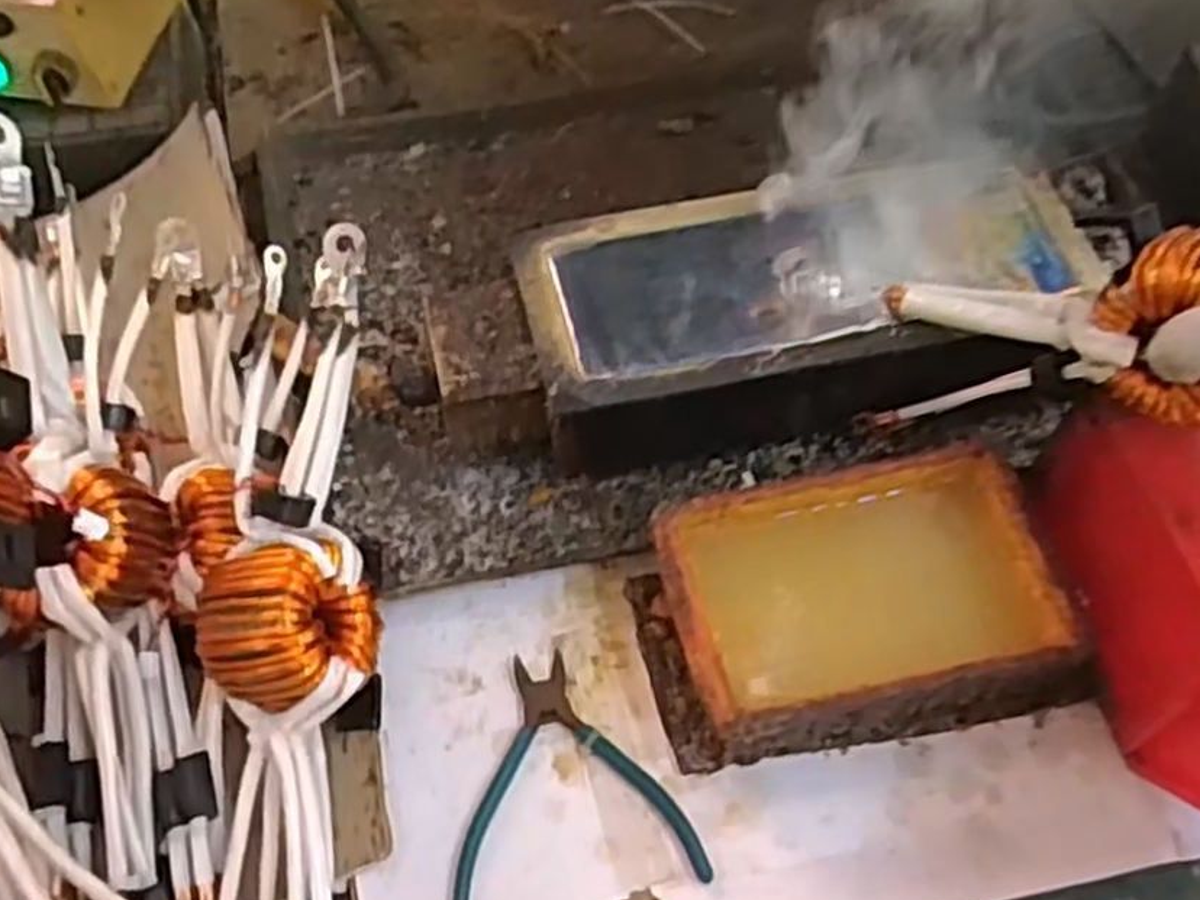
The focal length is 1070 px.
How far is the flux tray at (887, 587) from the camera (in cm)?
57.9
